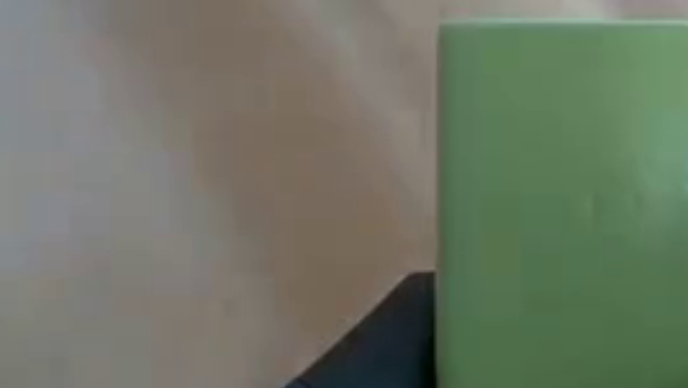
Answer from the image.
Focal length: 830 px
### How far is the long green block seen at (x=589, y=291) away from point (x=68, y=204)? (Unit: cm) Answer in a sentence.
The actual distance between the long green block seen at (x=589, y=291) and point (x=68, y=204) is close to 10.6 centimetres.

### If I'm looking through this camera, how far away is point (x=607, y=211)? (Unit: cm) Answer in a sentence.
Measured from the camera, point (x=607, y=211) is 7.5 centimetres away.

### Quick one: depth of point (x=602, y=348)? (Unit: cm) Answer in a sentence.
In camera coordinates, point (x=602, y=348) has a depth of 7.6 centimetres.

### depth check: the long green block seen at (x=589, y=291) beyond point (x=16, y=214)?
no

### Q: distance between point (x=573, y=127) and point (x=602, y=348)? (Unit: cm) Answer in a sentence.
The distance separating point (x=573, y=127) and point (x=602, y=348) is roughly 2.1 centimetres.

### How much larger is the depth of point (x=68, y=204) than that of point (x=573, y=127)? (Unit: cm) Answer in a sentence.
The additional distance from the camera to point (x=68, y=204), beyond point (x=573, y=127), is 8.0 centimetres.

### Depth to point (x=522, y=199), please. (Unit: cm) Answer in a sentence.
From where the picture was taken, point (x=522, y=199) is about 7.7 centimetres away.

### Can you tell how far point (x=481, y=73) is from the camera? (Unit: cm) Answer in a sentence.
By my estimate, point (x=481, y=73) is 7.7 centimetres from the camera.

